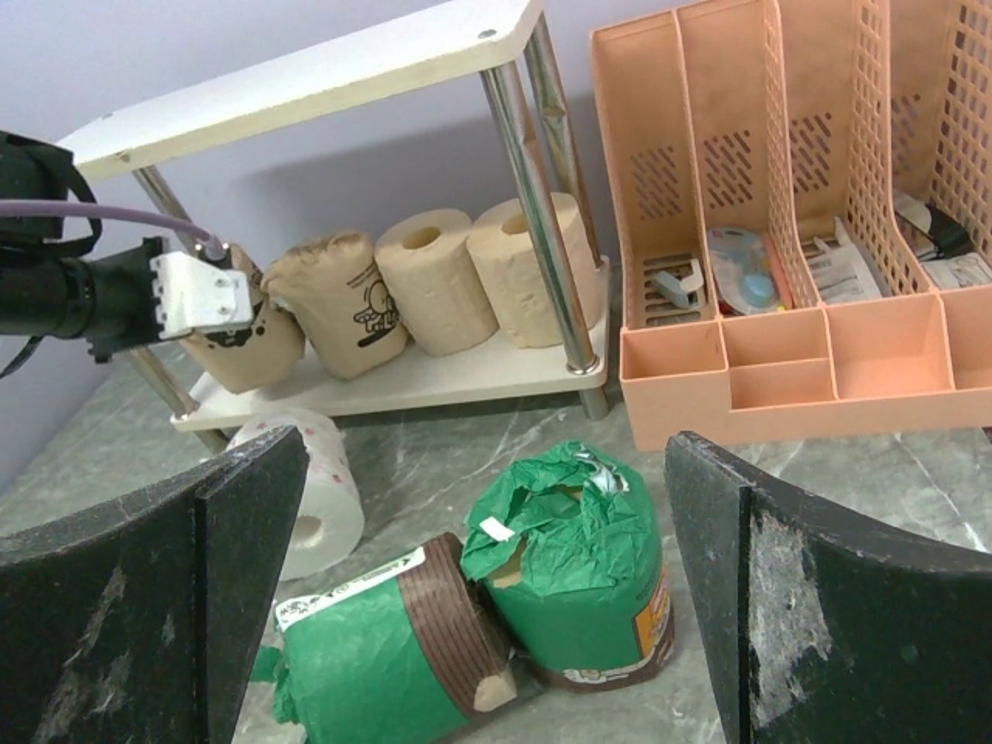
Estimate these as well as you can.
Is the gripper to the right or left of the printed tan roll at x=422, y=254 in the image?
right
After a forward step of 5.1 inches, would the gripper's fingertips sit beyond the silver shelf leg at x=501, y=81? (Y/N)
N
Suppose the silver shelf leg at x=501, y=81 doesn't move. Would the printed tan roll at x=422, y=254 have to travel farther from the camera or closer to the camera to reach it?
closer
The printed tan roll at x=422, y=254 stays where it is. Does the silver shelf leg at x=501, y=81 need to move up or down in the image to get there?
down
